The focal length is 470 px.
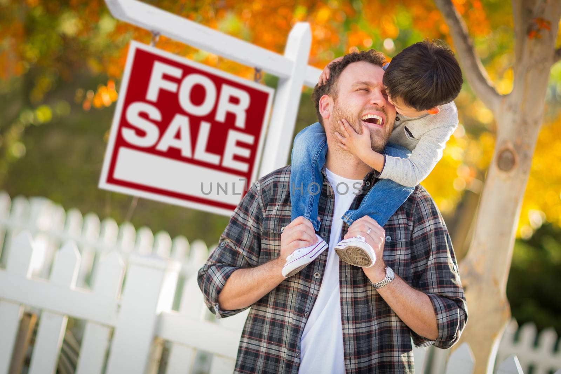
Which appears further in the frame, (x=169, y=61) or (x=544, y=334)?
(x=544, y=334)

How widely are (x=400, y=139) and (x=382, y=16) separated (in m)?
2.96

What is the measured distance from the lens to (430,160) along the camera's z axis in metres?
1.84

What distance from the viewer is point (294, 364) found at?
1.81 meters

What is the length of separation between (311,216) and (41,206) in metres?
4.10

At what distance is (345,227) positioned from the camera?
6.35 feet

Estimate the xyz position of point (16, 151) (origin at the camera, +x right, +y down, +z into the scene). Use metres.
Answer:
(-5.55, -0.75, 9.91)

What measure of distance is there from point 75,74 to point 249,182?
8.65 meters

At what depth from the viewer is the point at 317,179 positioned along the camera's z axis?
6.41 ft

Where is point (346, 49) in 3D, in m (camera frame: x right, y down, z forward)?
(0.68, -1.41, 4.84)

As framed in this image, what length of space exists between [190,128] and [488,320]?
2267mm

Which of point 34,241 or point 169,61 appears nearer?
point 169,61

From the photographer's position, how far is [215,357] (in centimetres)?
237

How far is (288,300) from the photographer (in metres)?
1.89

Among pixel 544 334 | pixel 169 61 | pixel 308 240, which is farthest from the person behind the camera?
pixel 544 334

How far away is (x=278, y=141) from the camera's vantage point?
9.74 feet

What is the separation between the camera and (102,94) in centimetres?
387

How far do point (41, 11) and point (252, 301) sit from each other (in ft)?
23.9

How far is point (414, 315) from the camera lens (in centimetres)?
177

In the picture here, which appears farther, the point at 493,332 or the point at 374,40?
the point at 374,40

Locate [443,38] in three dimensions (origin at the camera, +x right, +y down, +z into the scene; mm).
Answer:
(1651, -1501, 4777)

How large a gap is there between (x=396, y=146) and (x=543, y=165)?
16.2 ft

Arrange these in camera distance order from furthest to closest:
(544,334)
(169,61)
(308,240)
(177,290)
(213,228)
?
1. (213,228)
2. (177,290)
3. (544,334)
4. (169,61)
5. (308,240)
